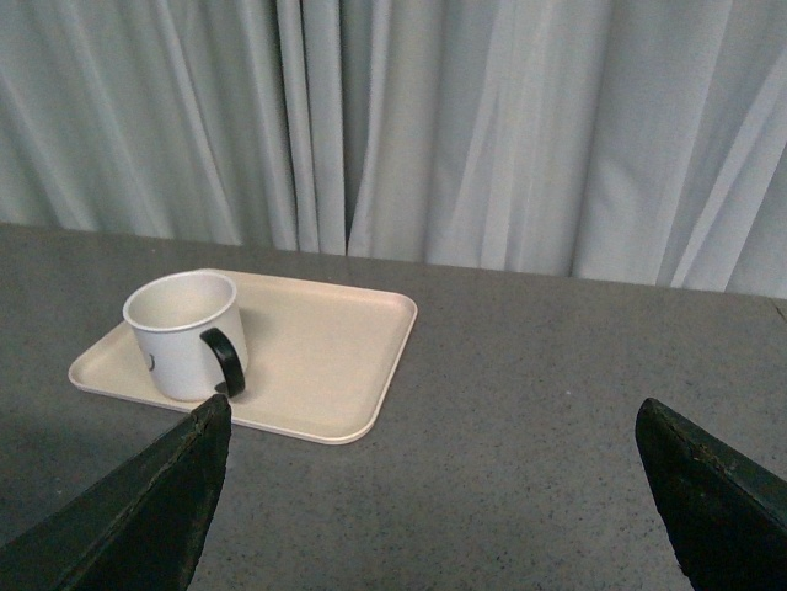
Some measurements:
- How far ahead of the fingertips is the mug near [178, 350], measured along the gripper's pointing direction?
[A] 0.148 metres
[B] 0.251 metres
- B
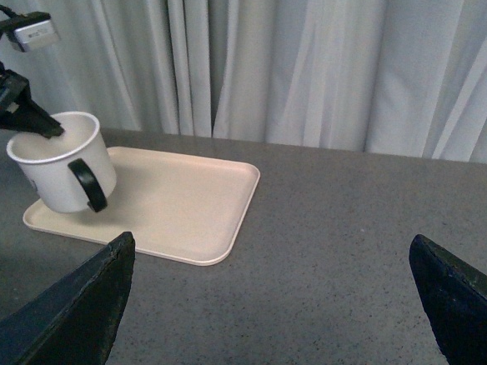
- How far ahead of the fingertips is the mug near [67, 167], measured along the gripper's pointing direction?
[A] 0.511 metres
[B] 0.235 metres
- B
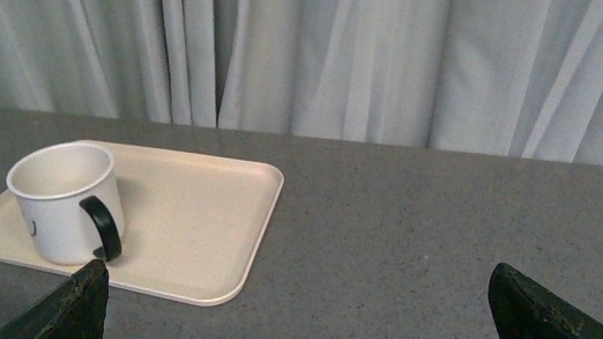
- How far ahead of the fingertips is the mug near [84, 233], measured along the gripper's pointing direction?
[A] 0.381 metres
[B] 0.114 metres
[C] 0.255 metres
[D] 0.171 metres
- C
